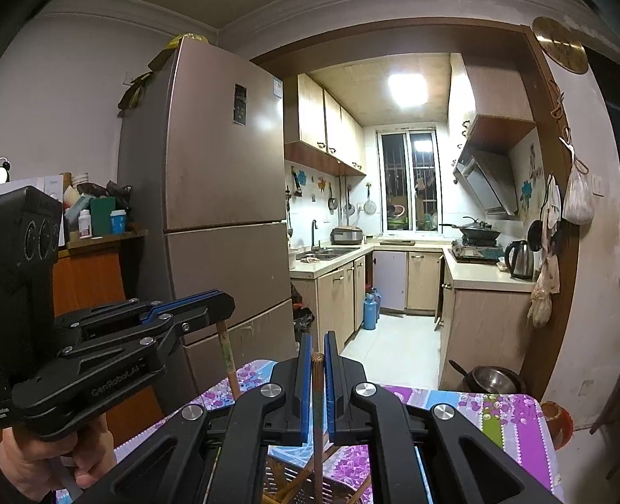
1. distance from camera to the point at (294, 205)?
237 centimetres
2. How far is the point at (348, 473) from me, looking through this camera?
29 centimetres
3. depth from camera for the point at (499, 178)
143 centimetres
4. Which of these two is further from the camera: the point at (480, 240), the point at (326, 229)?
the point at (326, 229)
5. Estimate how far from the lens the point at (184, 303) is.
14 centimetres
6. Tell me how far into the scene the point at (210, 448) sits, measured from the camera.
6 centimetres
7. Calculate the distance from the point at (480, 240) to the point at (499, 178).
49 centimetres
